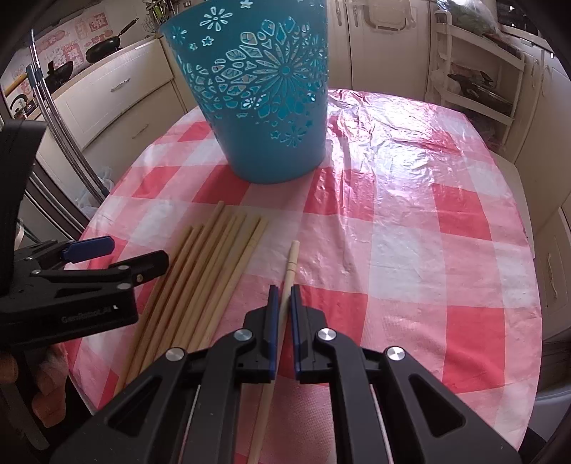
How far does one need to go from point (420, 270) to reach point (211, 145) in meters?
0.267

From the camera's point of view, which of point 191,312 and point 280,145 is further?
point 280,145

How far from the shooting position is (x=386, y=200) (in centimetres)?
16.1

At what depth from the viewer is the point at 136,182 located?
243 mm

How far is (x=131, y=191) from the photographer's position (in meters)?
0.233

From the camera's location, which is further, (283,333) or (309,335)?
(283,333)

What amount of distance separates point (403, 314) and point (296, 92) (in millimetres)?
156

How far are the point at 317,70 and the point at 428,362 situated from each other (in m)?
0.196

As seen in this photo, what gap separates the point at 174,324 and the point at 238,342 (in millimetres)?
81

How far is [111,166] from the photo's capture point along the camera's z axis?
0.865 meters

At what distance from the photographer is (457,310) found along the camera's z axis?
10.2cm

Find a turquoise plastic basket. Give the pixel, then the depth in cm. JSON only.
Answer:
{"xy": [264, 93], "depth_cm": 11.7}

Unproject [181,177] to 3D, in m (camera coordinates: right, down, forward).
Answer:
(-0.120, -0.071, 0.226)

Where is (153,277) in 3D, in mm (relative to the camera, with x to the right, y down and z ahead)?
(-91, 26, 130)

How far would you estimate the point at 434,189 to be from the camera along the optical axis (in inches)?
6.26

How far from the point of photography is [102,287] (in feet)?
0.262

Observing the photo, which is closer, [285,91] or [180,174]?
[285,91]

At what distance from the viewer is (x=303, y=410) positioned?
0.293 ft
